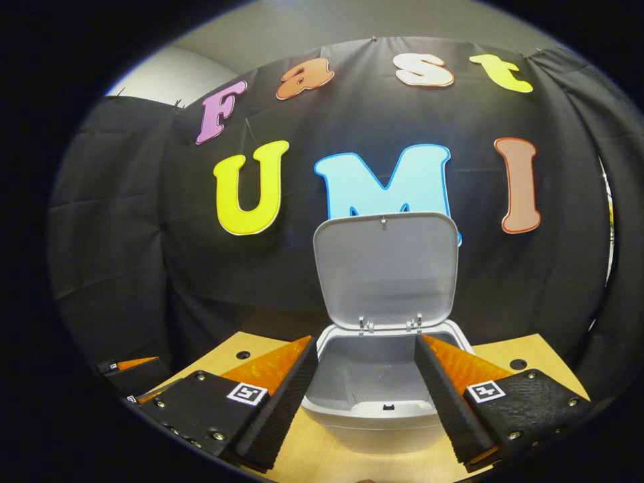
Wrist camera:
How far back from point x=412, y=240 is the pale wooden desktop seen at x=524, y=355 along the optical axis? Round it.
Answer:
Around 8 cm
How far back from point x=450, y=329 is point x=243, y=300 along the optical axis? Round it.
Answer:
Around 44 cm
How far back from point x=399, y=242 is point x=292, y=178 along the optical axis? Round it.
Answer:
Around 29 cm
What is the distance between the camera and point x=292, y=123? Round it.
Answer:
Around 53 cm
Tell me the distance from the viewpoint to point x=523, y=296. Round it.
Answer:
Around 39 cm
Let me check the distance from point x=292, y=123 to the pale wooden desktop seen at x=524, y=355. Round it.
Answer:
Around 105 cm
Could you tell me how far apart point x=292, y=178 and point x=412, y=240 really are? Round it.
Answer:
Around 40 cm
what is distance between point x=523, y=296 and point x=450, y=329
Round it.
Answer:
Around 41 cm
